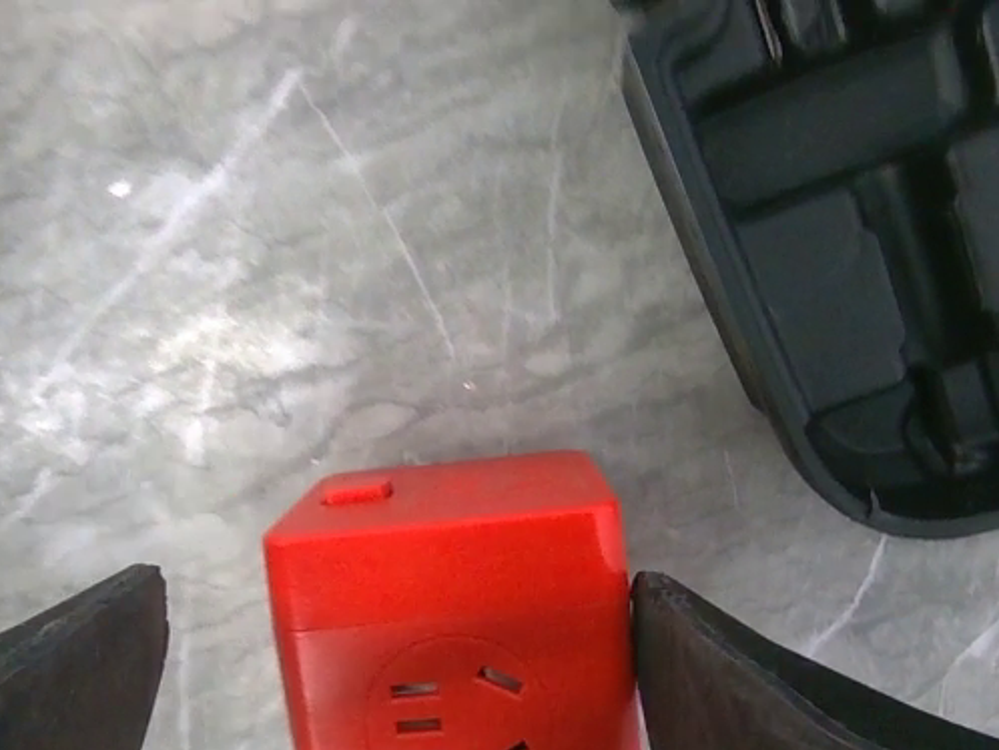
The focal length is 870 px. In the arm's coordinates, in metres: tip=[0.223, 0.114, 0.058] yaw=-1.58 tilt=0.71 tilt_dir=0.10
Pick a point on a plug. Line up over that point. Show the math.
Plug: pixel (446, 566)
Going straight down, the gripper lands at: (395, 586)
Gap right in the picture ≈ 0.009 m
Gap up in the picture ≈ 0.006 m
Picture right, in the arm's axes = (cos(yaw), sin(yaw)) = (cos(-1.58), sin(-1.58)) = (-0.009, -1.000)
Picture up, in the arm's axes = (-sin(yaw), cos(yaw)) = (1.000, -0.009)
Move = gap right × picture right + gap up × picture up = 0.009 × (-0.009, -1.000) + 0.006 × (1.000, -0.009) = (0.006, -0.009) m
Target = tip + move = (0.223, 0.114) + (0.006, -0.009) = (0.229, 0.105) m
Length of the move = √(0.006² + (-0.009)²) = 0.011 m
Lined up already (within 0.02 m)? 0.011 < 0.02, so yes
